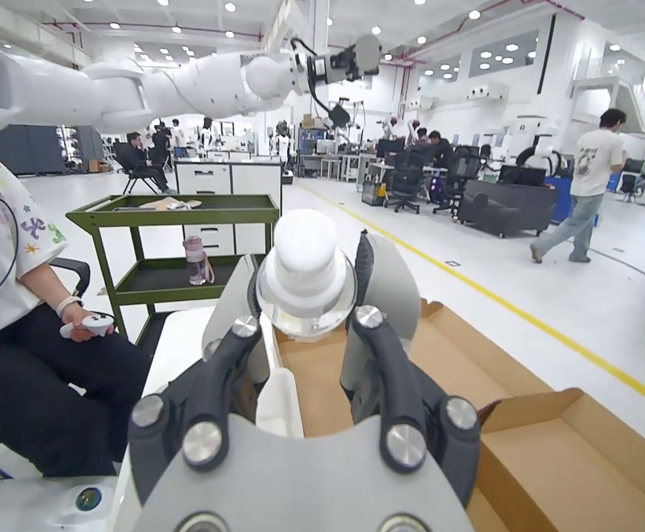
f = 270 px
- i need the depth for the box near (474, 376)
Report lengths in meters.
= 0.506
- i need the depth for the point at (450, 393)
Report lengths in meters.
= 0.416
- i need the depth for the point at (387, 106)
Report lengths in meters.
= 6.049
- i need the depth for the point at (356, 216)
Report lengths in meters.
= 3.722
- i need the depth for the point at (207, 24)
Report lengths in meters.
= 5.700
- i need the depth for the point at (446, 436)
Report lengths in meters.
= 0.064
